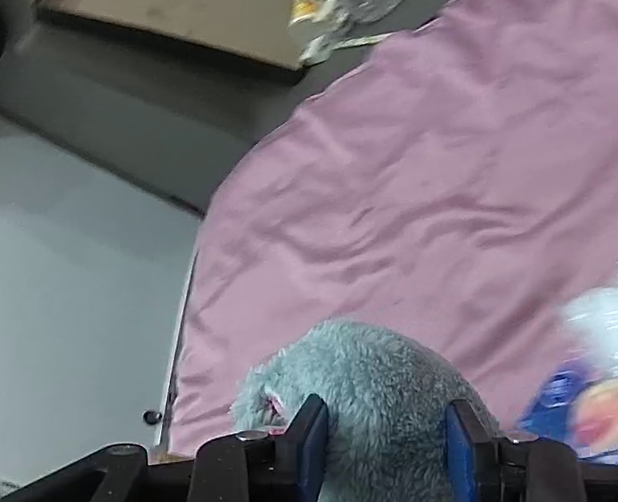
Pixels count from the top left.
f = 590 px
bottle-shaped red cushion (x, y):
not visible
